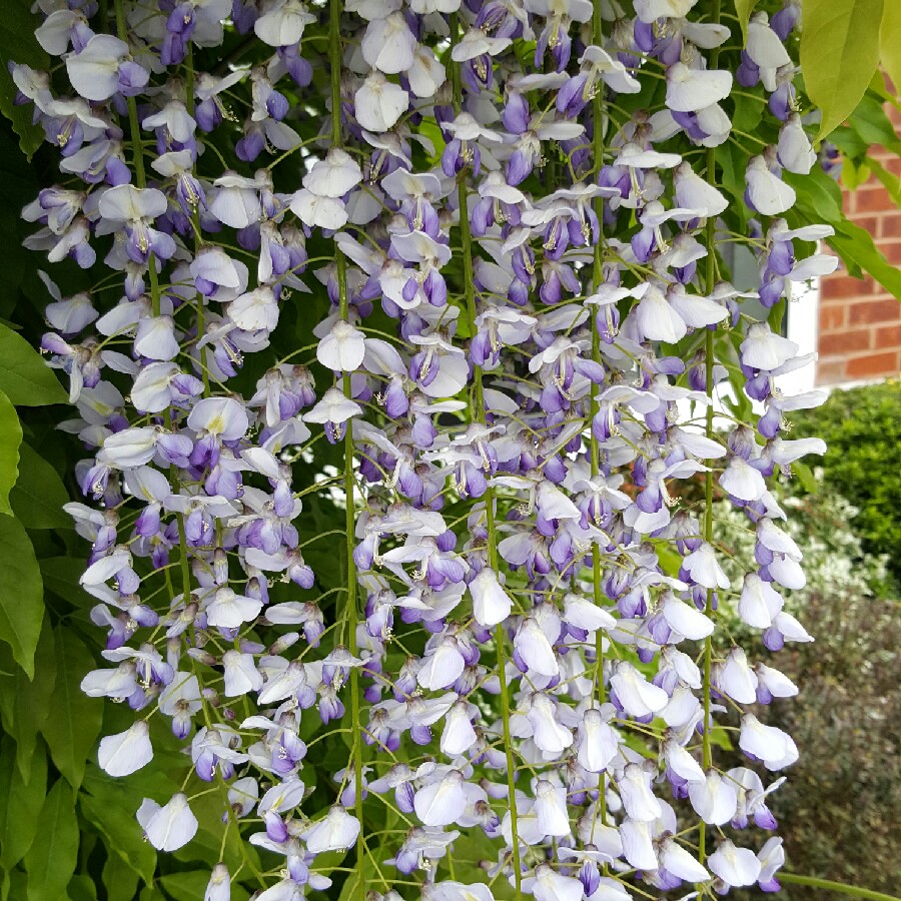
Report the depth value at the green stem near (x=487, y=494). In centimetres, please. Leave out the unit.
57.2
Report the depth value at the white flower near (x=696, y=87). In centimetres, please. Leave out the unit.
54.0
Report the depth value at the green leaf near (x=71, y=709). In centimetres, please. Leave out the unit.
65.3
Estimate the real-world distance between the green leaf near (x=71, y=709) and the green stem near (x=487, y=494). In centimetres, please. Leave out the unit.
20.2
